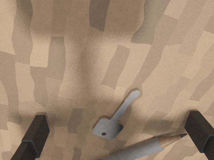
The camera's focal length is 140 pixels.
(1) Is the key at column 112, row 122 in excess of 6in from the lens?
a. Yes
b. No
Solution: b
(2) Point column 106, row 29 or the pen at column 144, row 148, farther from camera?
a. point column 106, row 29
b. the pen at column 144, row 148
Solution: b
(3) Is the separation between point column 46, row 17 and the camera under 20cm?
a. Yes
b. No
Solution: a
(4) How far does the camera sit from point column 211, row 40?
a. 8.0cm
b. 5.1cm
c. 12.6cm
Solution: a
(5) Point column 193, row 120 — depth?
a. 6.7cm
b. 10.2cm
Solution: b
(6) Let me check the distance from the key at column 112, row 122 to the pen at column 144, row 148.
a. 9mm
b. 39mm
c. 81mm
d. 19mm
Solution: b
